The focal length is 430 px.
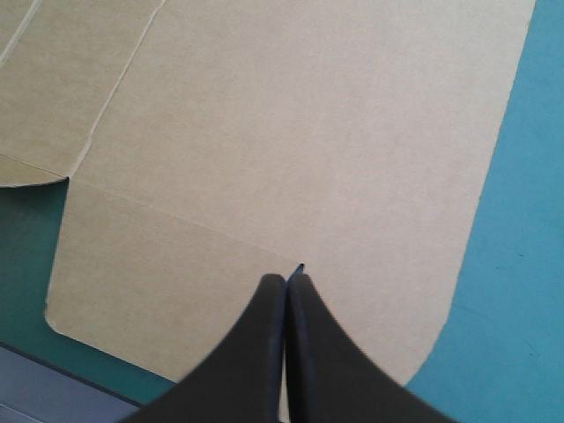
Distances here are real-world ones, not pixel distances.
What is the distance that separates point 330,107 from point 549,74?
16.7 centimetres

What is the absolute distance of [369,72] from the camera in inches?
13.04

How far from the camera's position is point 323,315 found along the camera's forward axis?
0.095 m

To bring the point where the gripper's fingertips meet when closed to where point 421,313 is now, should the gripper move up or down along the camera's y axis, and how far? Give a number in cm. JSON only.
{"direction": "down", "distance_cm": 4.7}

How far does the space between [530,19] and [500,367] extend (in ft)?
0.848

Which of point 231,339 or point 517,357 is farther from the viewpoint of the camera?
point 517,357

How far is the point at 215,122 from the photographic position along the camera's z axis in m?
0.322

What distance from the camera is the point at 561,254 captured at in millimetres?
296

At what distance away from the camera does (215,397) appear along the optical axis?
0.065m

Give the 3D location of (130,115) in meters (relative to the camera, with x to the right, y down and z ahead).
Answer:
(-0.111, -0.057, 0.325)

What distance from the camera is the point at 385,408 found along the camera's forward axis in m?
0.063

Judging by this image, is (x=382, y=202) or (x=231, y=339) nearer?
(x=231, y=339)

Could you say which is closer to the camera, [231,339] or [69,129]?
[231,339]

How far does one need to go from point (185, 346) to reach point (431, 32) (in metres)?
0.291

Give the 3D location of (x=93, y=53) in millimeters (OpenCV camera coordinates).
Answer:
(-144, -107, 339)

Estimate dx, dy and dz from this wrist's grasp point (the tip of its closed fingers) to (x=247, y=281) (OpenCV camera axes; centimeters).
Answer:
(-2.4, 2.8, 16.8)

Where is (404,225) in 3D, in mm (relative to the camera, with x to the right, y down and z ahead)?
(85, 23, 300)

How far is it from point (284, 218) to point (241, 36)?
149 mm

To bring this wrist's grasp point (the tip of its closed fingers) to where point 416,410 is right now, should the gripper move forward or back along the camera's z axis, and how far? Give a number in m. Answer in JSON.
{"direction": "back", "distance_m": 0.060}

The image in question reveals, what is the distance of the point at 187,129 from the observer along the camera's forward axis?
32.1cm

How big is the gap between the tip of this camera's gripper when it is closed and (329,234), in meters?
0.179

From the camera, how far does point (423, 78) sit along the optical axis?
1.080 feet

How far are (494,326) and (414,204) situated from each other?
0.092 m

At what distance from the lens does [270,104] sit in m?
0.325

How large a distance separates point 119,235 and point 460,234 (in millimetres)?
233
